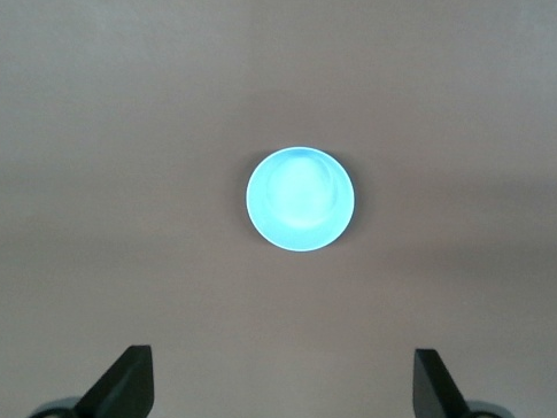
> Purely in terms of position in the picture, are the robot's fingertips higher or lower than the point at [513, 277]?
Lower
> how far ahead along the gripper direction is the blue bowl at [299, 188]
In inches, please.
14.9 in
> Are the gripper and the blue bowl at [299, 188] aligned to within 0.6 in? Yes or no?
No
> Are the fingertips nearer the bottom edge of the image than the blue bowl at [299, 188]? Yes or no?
Yes
